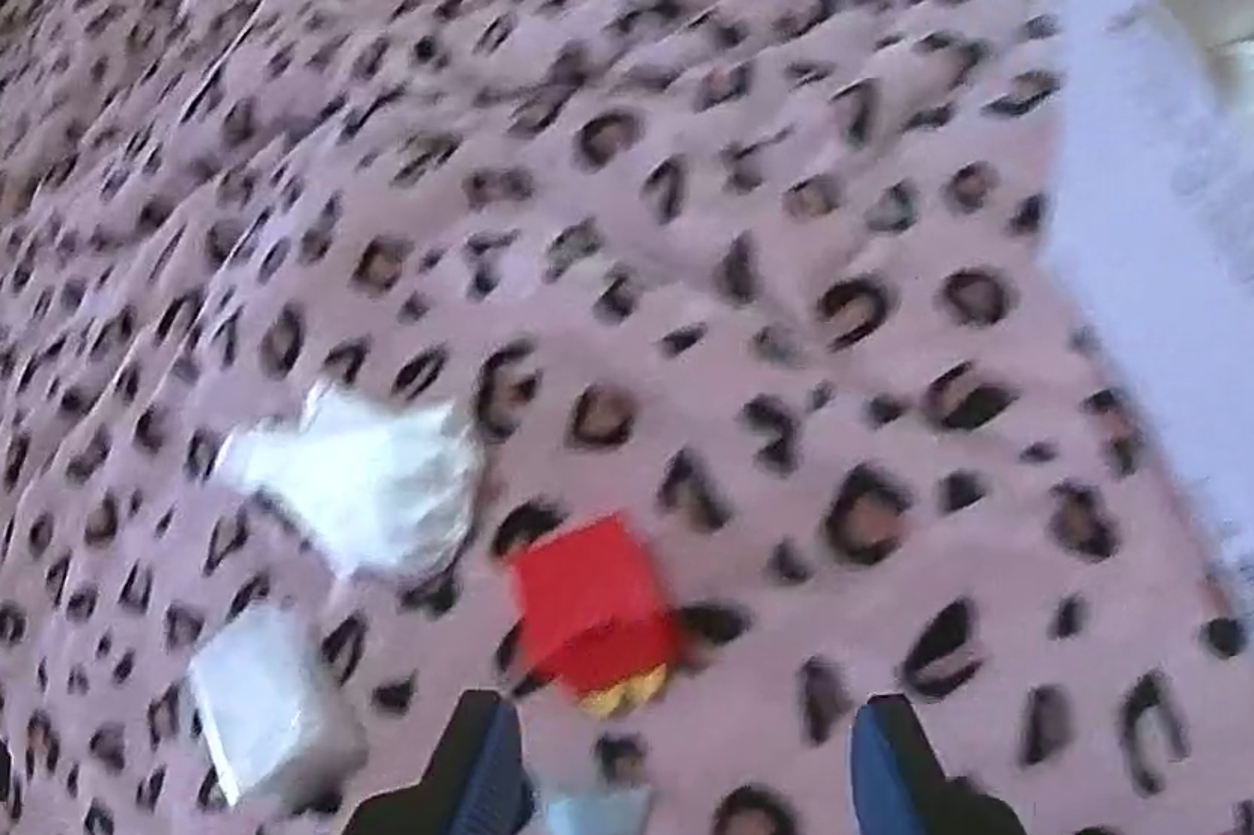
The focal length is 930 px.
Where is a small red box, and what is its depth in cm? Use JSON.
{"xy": [602, 626], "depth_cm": 32.7}
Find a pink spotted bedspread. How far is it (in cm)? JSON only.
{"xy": [417, 50], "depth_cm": 52.3}
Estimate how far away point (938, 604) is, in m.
0.328
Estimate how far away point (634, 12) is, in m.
0.481
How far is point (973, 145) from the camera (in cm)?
40.5
